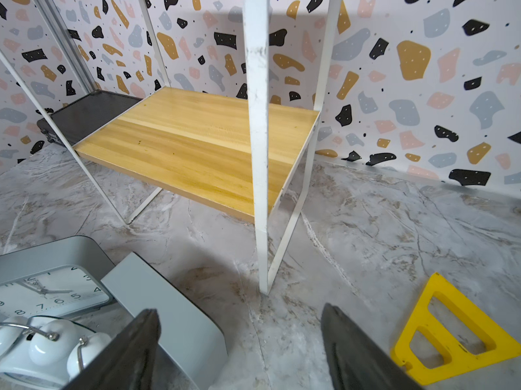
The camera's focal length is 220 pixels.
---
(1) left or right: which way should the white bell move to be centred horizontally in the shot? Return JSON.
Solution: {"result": "right"}
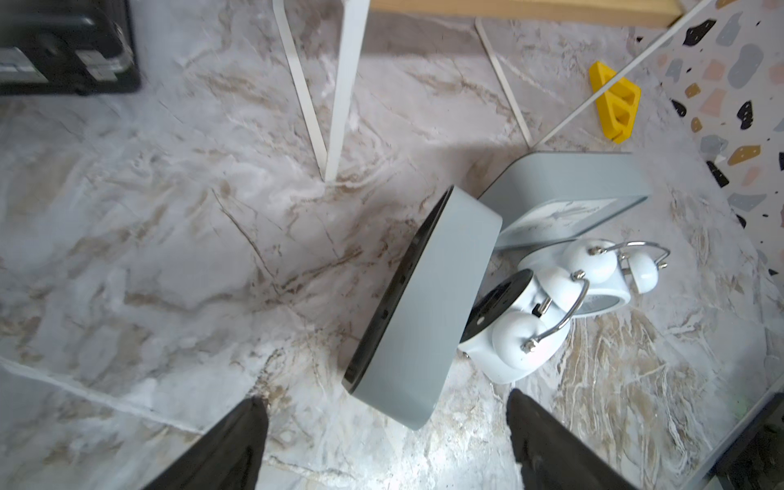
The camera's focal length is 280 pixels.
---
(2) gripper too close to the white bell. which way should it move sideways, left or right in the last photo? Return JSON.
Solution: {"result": "left"}
